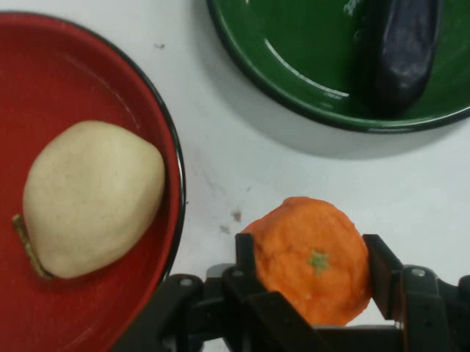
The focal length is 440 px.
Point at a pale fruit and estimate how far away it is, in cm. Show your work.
Pixel: (92, 199)
Opposite edges: (55, 277), (121, 127)
Apparent size = √((121 − 55)² + (277 − 127)²) = 164 px
True size ≈ 8.8 cm
Depth = focal length × true size ÷ apparent size = 440 × 8.8 ÷ 164 = 23.6 cm
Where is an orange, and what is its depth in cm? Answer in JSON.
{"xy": [312, 269], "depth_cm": 15.9}
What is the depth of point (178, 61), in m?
0.306
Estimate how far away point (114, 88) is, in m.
0.286
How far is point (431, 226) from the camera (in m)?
0.278
